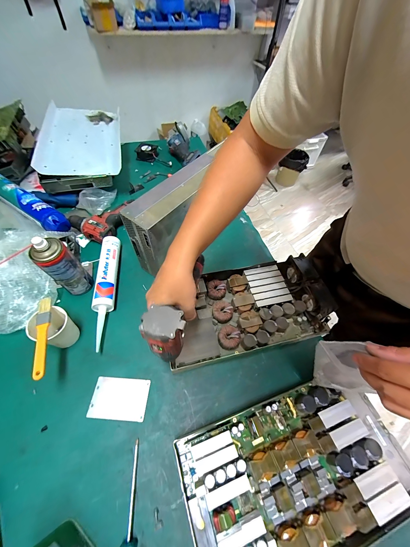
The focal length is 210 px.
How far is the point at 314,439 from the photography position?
365 millimetres

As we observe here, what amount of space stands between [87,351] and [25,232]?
0.373 meters

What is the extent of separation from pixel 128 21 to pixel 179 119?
2.653 feet

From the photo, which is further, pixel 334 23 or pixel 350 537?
pixel 350 537

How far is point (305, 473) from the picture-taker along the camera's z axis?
345 millimetres

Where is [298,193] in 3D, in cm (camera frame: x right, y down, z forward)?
(96.4, -81.9, 215.0)

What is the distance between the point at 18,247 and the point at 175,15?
2.100 m

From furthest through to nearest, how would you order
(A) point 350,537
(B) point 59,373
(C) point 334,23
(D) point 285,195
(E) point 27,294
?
1. (D) point 285,195
2. (E) point 27,294
3. (B) point 59,373
4. (A) point 350,537
5. (C) point 334,23

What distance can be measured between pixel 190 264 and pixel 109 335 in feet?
0.985

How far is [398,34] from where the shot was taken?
159 millimetres

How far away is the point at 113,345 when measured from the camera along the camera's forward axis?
472mm

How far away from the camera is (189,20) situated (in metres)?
1.603

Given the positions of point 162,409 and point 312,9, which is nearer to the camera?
point 312,9

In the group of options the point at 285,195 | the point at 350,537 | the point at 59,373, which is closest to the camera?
the point at 350,537

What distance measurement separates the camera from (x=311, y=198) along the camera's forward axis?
2.090 meters

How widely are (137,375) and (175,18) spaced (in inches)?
93.36

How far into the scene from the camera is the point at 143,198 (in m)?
0.448

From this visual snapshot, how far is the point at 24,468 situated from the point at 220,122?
2.842 metres

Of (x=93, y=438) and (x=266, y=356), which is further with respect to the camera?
(x=266, y=356)

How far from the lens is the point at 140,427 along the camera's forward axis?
396mm

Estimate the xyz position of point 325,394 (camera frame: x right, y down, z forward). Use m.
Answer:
(0.234, 0.236, 0.408)

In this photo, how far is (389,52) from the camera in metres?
0.169

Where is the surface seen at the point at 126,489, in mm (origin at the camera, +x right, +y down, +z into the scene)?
(-129, 354, 345)
